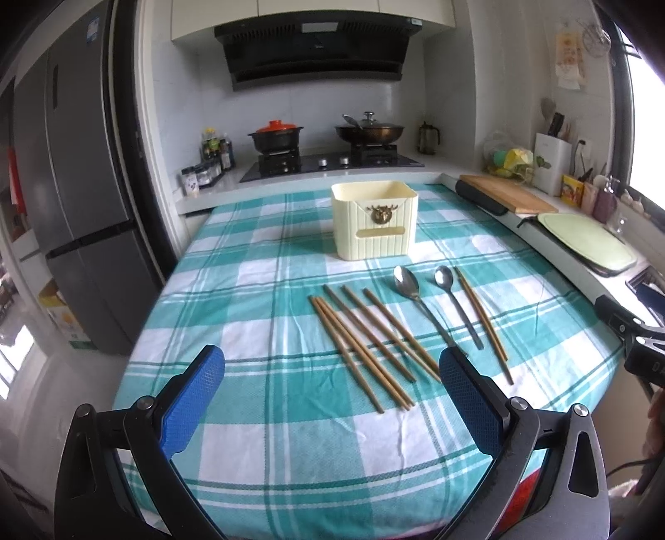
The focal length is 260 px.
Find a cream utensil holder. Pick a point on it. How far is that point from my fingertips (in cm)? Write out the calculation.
Where the fingertips would meet: pixel (330, 342), depth ≈ 13.1 cm
Cream utensil holder: pixel (375, 216), depth ≈ 46.0 cm
Ahead = object depth - fingertip depth = 46.0 - 13.1 = 32.9 cm
Right of the fingertips ≈ 8.2 cm
Down from the fingertips ≈ -14.2 cm
Total distance = √(ahead² + right² + down²) = √(32.9² + 8.2² + (-14.2)²) = 36.8 cm
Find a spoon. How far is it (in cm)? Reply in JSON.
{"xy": [444, 278], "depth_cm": 42.2}
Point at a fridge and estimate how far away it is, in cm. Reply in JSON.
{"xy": [116, 283], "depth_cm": 88.8}
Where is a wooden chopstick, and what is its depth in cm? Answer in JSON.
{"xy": [343, 306], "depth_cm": 40.1}
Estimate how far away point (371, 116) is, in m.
1.006
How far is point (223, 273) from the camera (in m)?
0.504
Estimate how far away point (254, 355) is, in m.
0.334
